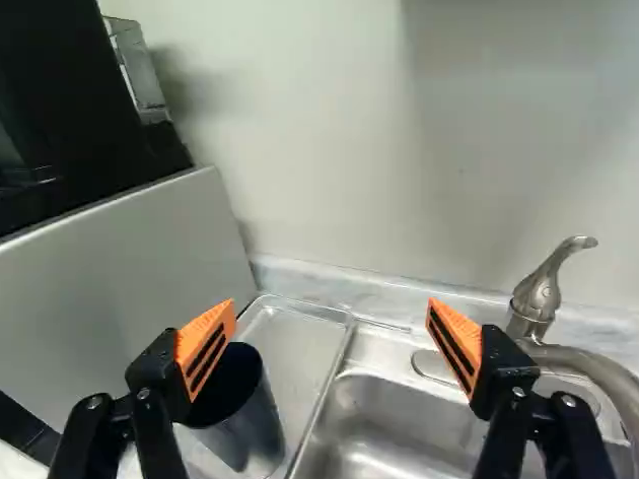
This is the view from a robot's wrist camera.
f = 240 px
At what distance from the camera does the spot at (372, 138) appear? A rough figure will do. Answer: Approximately 37 centimeters
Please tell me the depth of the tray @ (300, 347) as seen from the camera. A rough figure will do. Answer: Approximately 46 centimeters
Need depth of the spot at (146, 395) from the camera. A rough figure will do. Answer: Approximately 10 centimeters
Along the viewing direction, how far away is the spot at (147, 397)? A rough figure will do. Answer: Approximately 10 centimeters
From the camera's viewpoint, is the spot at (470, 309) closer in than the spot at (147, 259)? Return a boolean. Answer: False
